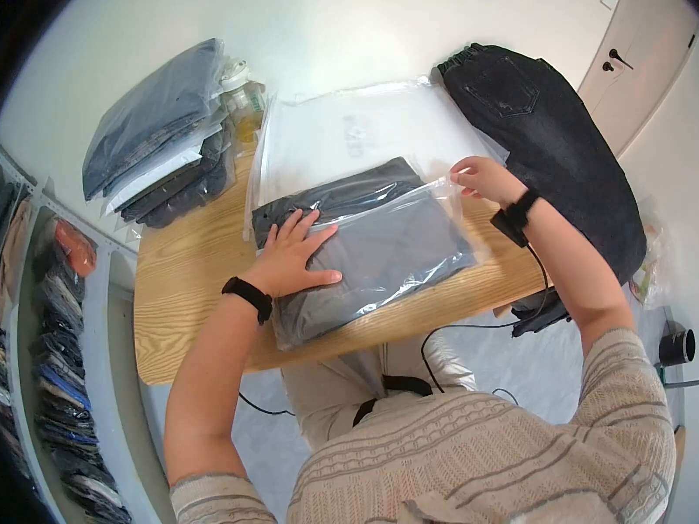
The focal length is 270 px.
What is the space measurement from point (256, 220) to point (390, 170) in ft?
0.80

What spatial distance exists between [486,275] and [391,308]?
0.17 meters

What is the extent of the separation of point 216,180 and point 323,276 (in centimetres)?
31.9

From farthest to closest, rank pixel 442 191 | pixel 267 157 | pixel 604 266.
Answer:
1. pixel 267 157
2. pixel 442 191
3. pixel 604 266

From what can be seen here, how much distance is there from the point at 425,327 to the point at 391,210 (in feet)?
0.62

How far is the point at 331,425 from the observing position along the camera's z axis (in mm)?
498

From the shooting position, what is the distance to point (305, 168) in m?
0.51

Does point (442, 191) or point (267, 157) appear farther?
point (267, 157)

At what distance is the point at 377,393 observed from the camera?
25.15 inches

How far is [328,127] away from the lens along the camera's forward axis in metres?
0.55

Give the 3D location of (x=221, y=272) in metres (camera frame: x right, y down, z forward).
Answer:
(-0.230, 0.017, 0.444)

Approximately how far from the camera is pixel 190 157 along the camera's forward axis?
15.34 inches

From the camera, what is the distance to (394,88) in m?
0.59

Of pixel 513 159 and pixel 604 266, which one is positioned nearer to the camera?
pixel 604 266

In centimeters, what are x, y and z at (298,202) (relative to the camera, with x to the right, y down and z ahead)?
(-8.5, -9.8, 43.4)

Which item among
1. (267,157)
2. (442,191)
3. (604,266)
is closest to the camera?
(604,266)

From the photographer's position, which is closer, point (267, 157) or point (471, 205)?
point (471, 205)

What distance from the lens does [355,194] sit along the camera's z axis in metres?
0.43

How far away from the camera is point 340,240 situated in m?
0.41

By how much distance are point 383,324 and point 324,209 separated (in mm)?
206

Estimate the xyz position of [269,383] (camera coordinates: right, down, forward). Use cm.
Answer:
(-36.9, 53.2, 107.7)

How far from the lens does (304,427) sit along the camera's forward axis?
0.52 metres

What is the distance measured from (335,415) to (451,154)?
23.53 inches
